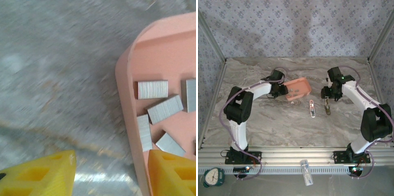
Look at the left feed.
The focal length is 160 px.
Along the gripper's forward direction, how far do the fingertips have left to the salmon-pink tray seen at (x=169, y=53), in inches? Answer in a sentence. Projected onto the approach axis, the distance from the fingertips to the salmon-pink tray seen at (x=169, y=53) comes to 2 in.
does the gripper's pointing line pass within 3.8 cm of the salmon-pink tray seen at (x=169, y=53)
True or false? false
